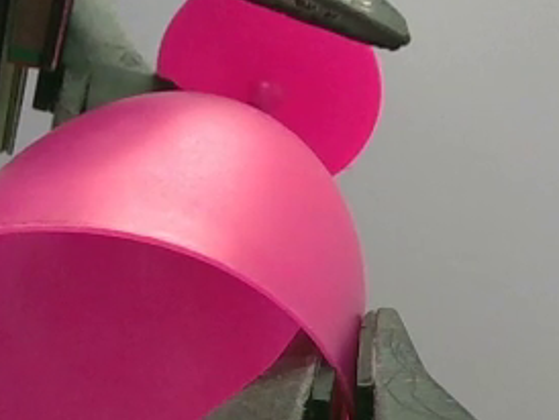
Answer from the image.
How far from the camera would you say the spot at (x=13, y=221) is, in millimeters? 115
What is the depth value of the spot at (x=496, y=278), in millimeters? 627
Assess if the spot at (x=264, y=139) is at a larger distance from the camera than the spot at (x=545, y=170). nope
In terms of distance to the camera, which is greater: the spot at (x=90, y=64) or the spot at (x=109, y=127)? spot at (x=90, y=64)
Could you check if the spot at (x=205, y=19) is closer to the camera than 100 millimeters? nope
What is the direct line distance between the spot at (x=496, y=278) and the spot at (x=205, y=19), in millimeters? 430
